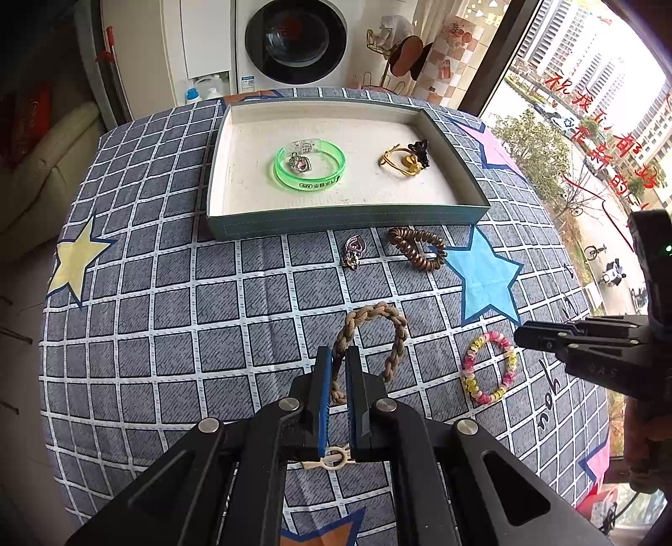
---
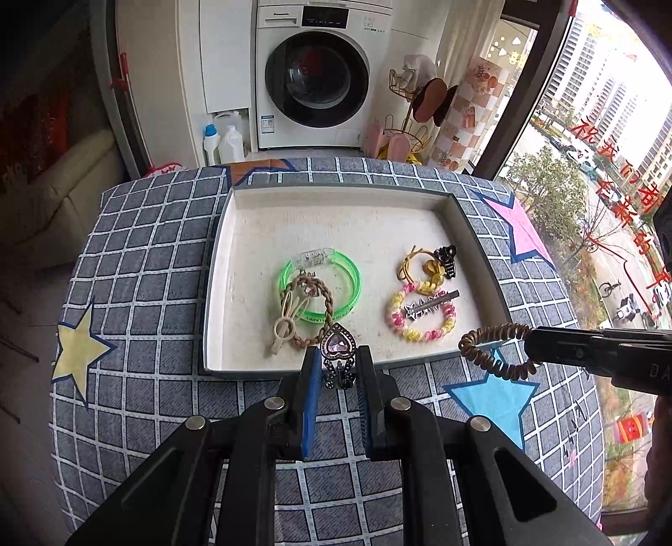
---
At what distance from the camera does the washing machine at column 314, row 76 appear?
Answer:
0.863m.
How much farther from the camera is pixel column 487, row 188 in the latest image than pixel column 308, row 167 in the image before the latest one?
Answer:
0.157m.
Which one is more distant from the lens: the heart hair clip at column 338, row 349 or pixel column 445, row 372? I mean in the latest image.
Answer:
Pixel column 445, row 372.
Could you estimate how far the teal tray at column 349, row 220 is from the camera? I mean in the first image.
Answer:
0.233m.
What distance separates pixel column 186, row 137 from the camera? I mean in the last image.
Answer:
0.818m.
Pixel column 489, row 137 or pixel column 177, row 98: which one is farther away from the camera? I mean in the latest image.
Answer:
Pixel column 489, row 137.
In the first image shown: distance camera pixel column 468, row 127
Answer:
0.401m.
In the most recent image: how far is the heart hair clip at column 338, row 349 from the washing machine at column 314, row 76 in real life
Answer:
1.217m.
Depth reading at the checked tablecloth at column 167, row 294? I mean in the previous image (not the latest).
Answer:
0.193m.
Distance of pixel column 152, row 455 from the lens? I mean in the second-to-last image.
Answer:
0.137m.
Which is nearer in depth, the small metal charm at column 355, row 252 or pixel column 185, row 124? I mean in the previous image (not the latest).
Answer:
The small metal charm at column 355, row 252.
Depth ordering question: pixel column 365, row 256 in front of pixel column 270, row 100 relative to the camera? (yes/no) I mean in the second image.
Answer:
Yes.
